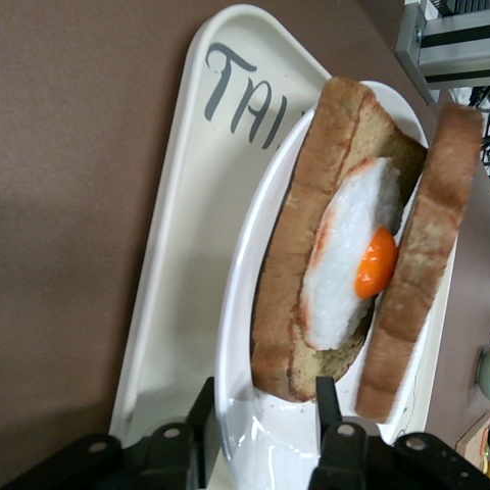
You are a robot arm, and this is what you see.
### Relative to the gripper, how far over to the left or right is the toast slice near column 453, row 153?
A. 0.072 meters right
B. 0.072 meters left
A.

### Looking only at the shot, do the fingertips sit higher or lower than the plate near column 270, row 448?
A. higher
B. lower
A.

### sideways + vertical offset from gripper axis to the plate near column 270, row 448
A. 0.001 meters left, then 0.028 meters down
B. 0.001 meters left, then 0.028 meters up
A.

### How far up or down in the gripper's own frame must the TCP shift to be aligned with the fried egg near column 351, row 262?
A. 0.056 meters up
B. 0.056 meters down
A.

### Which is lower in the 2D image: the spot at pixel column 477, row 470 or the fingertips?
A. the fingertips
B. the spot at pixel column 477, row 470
B.

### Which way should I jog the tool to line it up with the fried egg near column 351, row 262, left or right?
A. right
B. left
A.

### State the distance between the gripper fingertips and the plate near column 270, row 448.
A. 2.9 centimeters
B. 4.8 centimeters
A.

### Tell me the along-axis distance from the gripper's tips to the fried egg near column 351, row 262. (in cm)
0.9 centimeters.

